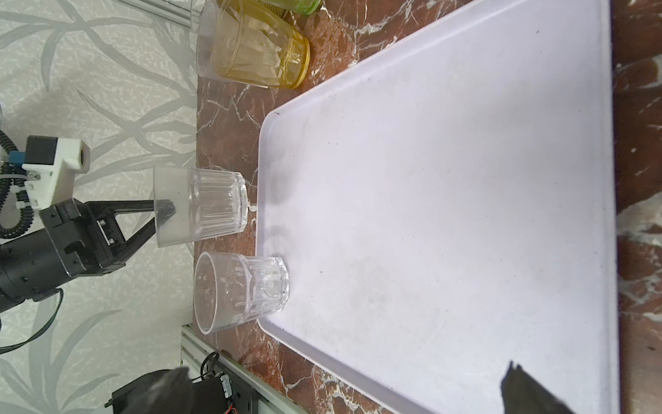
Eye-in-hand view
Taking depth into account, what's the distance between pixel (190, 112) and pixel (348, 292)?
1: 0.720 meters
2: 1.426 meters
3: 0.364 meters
1
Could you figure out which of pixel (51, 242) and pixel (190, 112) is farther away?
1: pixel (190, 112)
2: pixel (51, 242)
1
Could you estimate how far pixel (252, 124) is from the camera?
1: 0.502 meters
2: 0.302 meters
1
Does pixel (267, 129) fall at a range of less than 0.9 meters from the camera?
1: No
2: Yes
2
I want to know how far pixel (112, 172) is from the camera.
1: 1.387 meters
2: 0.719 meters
2
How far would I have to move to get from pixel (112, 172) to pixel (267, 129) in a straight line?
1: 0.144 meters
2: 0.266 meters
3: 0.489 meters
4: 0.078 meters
3
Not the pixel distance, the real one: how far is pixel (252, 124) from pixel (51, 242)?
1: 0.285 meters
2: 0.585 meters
1
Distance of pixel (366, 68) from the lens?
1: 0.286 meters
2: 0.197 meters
1
